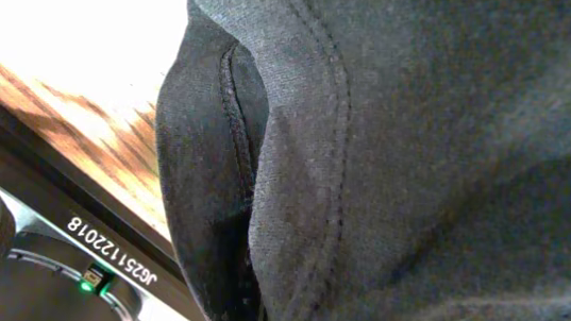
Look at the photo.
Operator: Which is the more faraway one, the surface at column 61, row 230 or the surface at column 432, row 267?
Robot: The surface at column 61, row 230 is more distant.
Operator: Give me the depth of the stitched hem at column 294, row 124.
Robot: That's 9.1 centimeters.
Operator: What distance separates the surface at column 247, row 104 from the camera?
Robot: Somewhere near 10.4 centimeters.
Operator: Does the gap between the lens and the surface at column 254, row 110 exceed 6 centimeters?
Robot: yes
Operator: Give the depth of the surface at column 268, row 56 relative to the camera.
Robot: Looks like 9.1 centimeters.
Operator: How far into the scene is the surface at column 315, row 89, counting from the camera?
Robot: Approximately 8.9 centimeters.
